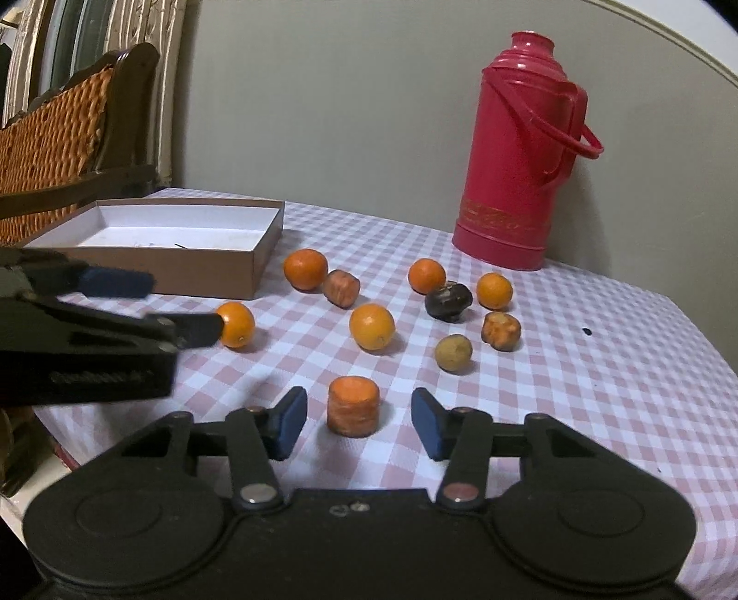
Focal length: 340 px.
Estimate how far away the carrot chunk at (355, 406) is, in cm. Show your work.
Physical span: about 2.8 cm
Endpoints: (327, 403), (380, 409)
Span in the image = sqrt((380 - 327)^2 + (409 - 403)^2) = 53 px
Distance = focal length * physical span / span in the image = 340 * 2.8 / 53 = 18.0 cm
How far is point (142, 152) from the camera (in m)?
0.664
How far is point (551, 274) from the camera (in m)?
0.465
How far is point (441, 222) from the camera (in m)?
0.607
